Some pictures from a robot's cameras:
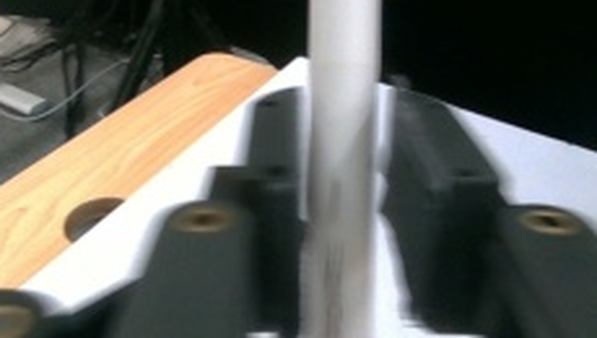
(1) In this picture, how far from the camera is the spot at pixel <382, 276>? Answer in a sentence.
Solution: From the viewpoint of this photo, the spot at pixel <382, 276> is 12.8 in away.
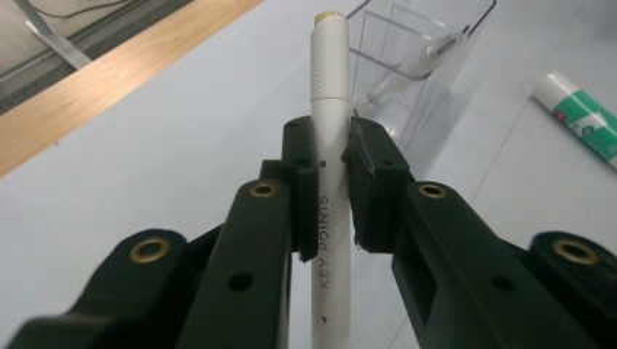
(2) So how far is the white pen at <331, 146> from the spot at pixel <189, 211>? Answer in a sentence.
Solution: The white pen at <331, 146> and the spot at pixel <189, 211> are 6.2 in apart.
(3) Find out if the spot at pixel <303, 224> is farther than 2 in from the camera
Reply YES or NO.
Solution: YES
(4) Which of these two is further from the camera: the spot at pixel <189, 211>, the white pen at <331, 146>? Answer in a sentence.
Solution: From the camera's viewpoint, the farther of the spot at pixel <189, 211> and the white pen at <331, 146> is the spot at pixel <189, 211>.
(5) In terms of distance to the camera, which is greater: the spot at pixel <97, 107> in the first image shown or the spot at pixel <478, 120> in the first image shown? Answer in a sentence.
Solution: Checking the spot at pixel <97, 107> in the first image shown against the spot at pixel <478, 120> in the first image shown, the farther from the camera turns out to be the spot at pixel <97, 107> in the first image shown.
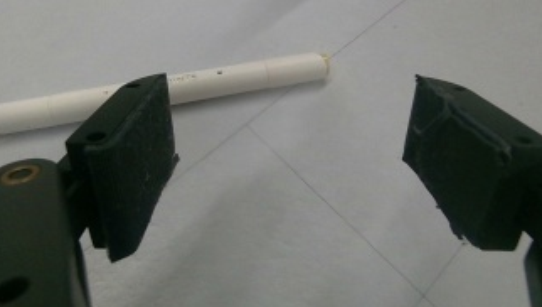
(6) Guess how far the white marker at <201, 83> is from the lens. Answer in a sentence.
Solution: Along the camera's viewing axis, the white marker at <201, 83> is 6.0 in out.
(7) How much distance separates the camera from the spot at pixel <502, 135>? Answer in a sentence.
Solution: The distance from the camera to the spot at pixel <502, 135> comes out to 3.0 in.
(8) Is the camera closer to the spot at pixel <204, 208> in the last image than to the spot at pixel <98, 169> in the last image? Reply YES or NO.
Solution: NO
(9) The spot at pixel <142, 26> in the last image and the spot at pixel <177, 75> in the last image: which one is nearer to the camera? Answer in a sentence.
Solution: Comparing the spot at pixel <142, 26> in the last image and the spot at pixel <177, 75> in the last image, the smaller distance from the camera belongs to the spot at pixel <177, 75> in the last image.
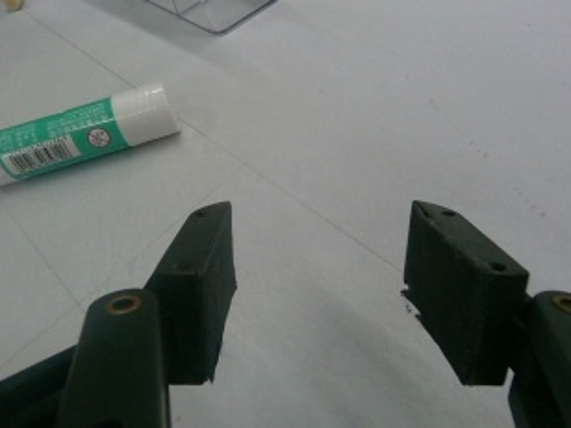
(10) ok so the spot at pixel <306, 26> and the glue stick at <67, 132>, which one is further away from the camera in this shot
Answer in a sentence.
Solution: Of the two, the spot at pixel <306, 26> and the glue stick at <67, 132>, the farther is the spot at pixel <306, 26>.
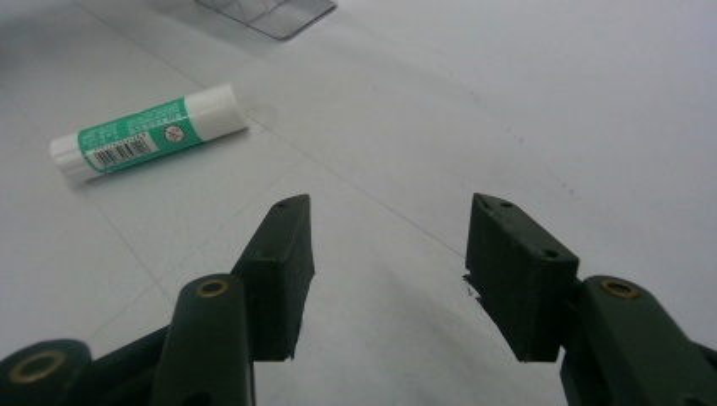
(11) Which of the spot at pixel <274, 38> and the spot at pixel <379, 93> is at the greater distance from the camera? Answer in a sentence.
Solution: Checking the spot at pixel <274, 38> against the spot at pixel <379, 93>, the farther from the camera turns out to be the spot at pixel <274, 38>.
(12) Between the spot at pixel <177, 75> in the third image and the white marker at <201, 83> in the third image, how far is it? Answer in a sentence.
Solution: The real-world distance between the white marker at <201, 83> in the third image and the spot at pixel <177, 75> in the third image is approximately 0.4 in.
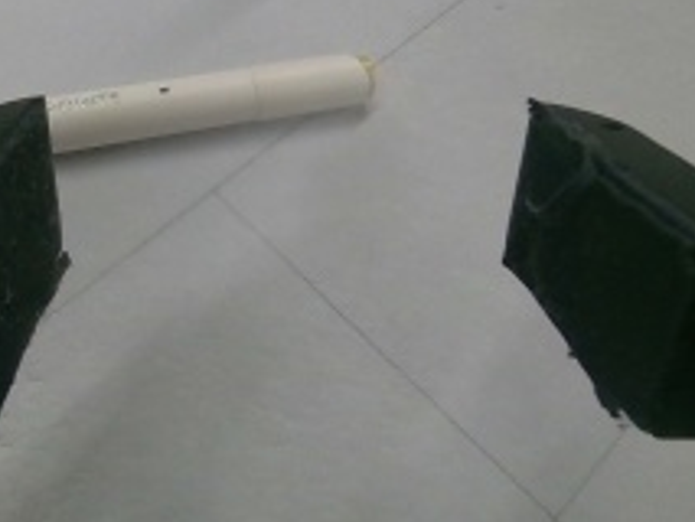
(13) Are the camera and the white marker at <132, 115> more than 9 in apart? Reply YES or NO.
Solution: NO
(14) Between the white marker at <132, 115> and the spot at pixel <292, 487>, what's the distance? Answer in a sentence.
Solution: Going straight from the white marker at <132, 115> to the spot at pixel <292, 487> covers 3.3 in.
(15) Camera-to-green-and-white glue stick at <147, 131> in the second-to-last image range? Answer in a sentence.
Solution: The green-and-white glue stick at <147, 131> in the second-to-last image is at a depth of 7.4 in.
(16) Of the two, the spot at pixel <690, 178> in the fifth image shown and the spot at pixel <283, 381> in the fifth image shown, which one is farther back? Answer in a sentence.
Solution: For the spot at pixel <690, 178> in the fifth image shown versus the spot at pixel <283, 381> in the fifth image shown, the deeper object is the spot at pixel <690, 178> in the fifth image shown.
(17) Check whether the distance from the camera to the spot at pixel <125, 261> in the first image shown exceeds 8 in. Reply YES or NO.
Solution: YES
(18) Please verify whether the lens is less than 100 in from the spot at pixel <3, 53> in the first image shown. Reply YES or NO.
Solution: YES
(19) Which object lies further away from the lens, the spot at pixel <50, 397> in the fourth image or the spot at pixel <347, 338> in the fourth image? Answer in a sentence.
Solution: Seen from the camera, of the spot at pixel <50, 397> in the fourth image and the spot at pixel <347, 338> in the fourth image the further one is the spot at pixel <347, 338> in the fourth image.
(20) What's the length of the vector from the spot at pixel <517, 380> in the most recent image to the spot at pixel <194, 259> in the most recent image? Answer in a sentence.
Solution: The spot at pixel <194, 259> in the most recent image lies at a distance from the spot at pixel <517, 380> in the most recent image of about 2.7 in.
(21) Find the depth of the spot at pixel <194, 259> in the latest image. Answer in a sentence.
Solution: The z-distance from the camera to the spot at pixel <194, 259> in the latest image is 5.8 in.
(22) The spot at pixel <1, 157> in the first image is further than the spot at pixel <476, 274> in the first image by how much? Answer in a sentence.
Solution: The depth gap between the spot at pixel <476, 274> in the first image and the farther spot at pixel <1, 157> in the first image is 52.7 in.
